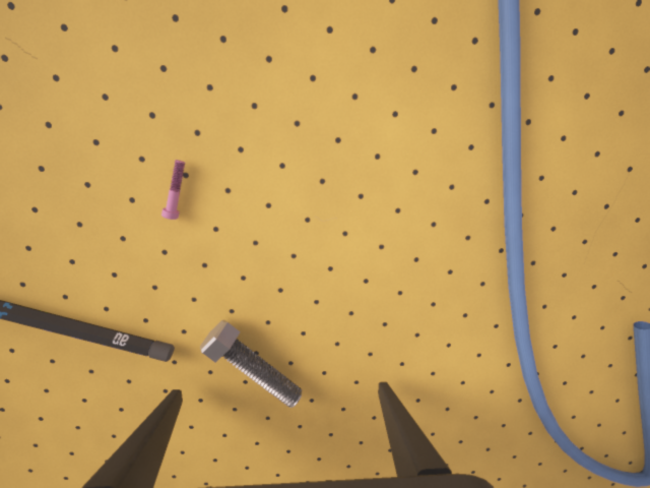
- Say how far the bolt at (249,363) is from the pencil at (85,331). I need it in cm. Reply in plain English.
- 7.0 cm
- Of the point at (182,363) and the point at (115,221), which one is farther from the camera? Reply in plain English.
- The point at (182,363) lies farther out.
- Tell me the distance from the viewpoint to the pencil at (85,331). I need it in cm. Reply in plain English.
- 14.7 cm.
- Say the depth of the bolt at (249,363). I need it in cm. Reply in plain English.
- Around 15.1 cm.
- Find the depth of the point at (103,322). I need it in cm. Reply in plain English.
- It's roughly 15.4 cm from the lens.
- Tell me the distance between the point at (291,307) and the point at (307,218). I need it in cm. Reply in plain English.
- Straight line: 4.2 cm.
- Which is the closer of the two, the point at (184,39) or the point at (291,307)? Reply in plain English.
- The point at (184,39) is closest.
